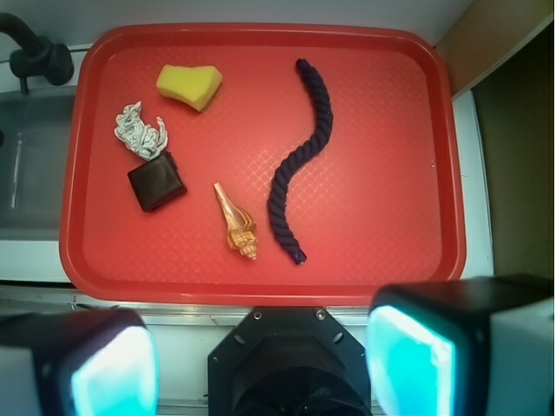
required jaw opening for the green sponge at pixel (189, 86): 1.5 in
the red tray at pixel (260, 277) width estimate: 16.3 in
max dimension of the green sponge at pixel (189, 86): 2.3 in
